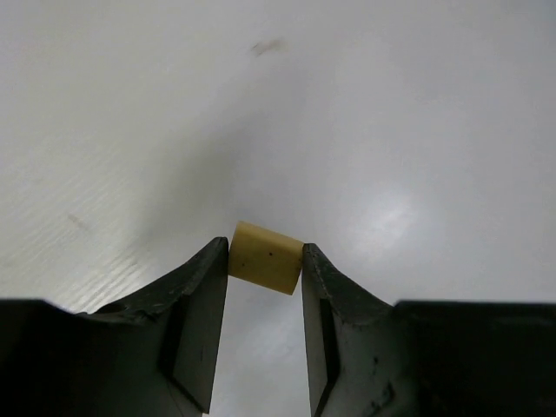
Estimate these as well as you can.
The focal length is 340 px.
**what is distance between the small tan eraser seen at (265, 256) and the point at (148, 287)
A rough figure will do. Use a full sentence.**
Measured in 3D, the distance from the small tan eraser seen at (265, 256) to the point at (148, 287) is 0.06 metres.

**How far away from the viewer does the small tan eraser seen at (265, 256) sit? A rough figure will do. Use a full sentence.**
In this image, the depth of the small tan eraser seen at (265, 256) is roughly 0.14 metres.

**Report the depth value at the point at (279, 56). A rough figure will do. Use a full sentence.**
The estimated depth of the point at (279, 56) from the camera is 0.26 metres.

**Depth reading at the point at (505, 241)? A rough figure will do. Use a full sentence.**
The point at (505, 241) appears at a camera distance of 0.32 metres.

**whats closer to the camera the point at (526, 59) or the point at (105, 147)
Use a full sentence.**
Looking at the point at (526, 59) and the point at (105, 147), the camera sits closer to the point at (105, 147).

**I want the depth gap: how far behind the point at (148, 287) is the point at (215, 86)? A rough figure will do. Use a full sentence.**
The range offset of the point at (215, 86) beyond the point at (148, 287) is 0.16 metres.

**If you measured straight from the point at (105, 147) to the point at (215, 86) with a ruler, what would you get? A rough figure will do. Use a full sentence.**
As the crow flies, the point at (105, 147) to the point at (215, 86) is 0.09 metres.

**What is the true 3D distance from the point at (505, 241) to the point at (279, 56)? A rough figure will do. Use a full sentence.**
Taking depth into account, the point at (505, 241) and the point at (279, 56) are 0.27 metres apart.

